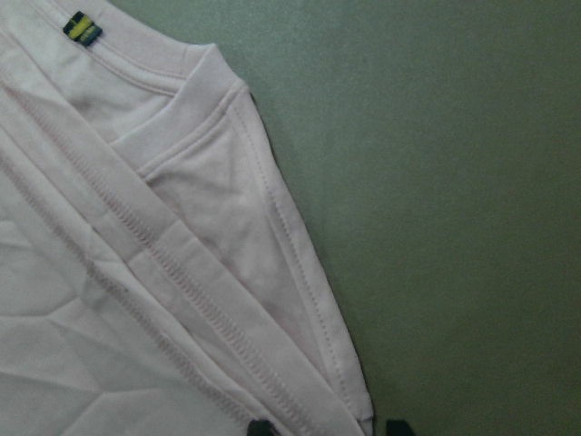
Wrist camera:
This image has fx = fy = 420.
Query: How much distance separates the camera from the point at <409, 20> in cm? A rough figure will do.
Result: 16
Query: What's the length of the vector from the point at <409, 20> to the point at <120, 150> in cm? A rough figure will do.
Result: 13
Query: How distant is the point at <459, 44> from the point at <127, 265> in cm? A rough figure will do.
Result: 16
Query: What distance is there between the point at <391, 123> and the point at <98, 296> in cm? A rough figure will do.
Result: 14
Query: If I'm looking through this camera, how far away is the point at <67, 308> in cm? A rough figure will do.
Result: 18
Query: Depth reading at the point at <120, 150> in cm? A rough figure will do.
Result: 18
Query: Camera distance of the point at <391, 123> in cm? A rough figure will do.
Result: 16
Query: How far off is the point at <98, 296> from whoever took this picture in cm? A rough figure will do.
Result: 17
